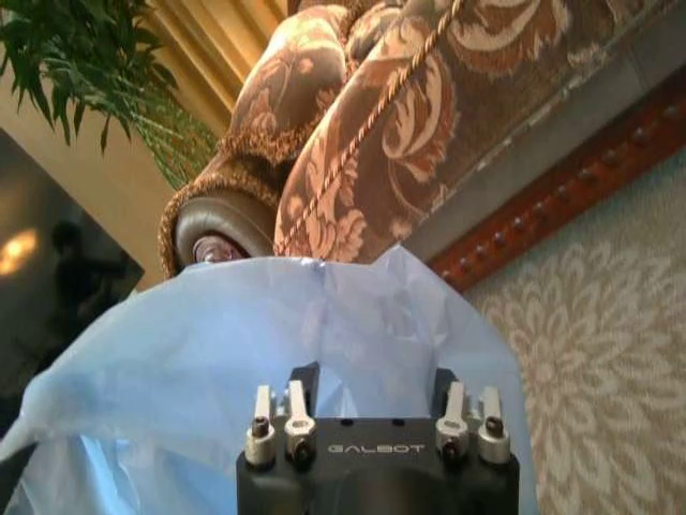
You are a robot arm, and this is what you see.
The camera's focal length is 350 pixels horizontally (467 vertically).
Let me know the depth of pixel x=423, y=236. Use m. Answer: approx. 0.716 metres
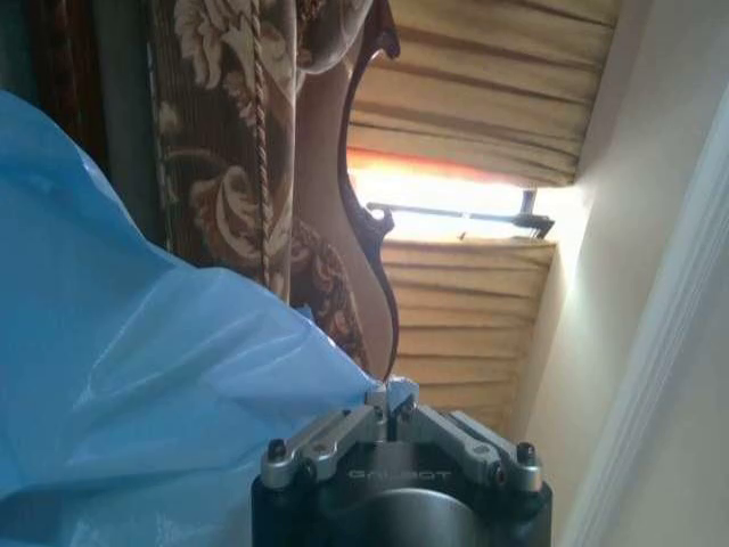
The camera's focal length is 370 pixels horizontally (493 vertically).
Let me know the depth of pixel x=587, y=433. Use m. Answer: approx. 2.318 metres
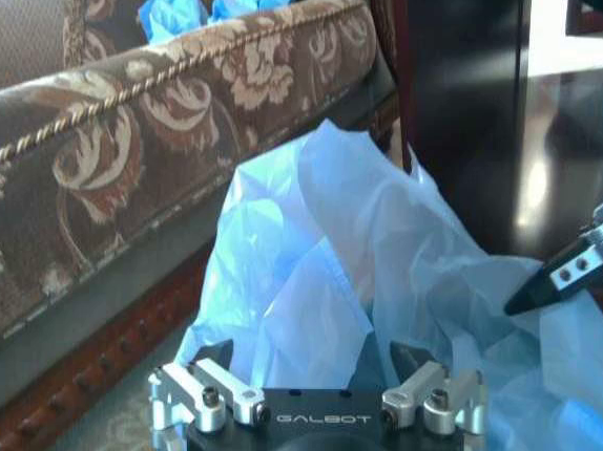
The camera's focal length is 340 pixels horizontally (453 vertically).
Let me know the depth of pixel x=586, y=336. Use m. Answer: approx. 0.216 metres
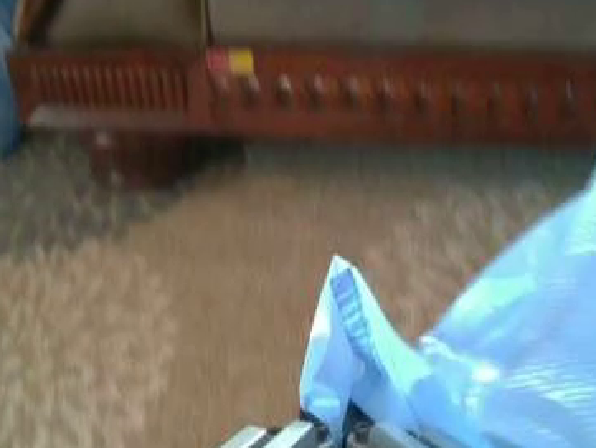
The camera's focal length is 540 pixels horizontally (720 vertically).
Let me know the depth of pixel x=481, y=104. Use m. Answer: approx. 0.603 metres
